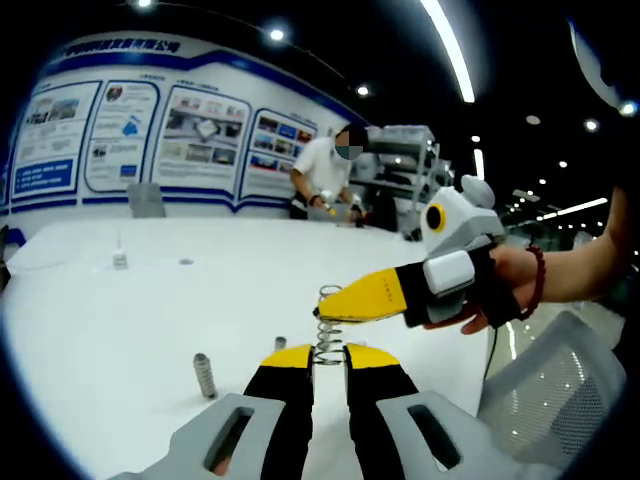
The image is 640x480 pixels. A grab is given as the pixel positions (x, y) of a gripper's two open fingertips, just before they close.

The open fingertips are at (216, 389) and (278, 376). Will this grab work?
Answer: No

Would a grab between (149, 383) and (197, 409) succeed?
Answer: No

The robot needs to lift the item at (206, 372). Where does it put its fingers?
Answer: [[190, 372], [222, 387]]

